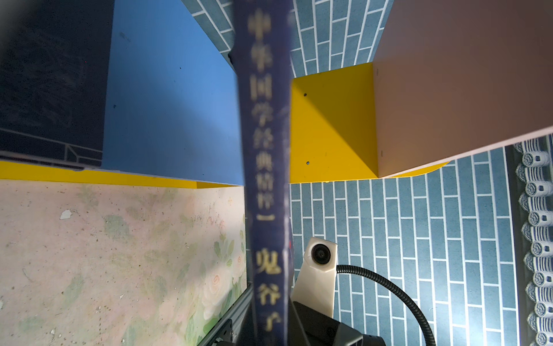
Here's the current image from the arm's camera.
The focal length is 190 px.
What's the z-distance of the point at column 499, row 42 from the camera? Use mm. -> 107 millimeters.
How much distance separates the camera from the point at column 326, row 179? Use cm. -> 37.3 centimeters.
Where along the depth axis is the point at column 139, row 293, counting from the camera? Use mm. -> 321 millimeters.
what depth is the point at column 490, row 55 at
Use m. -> 0.113 meters.
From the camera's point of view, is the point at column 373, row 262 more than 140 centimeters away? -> No.
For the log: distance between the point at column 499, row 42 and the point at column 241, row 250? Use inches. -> 27.5 inches.
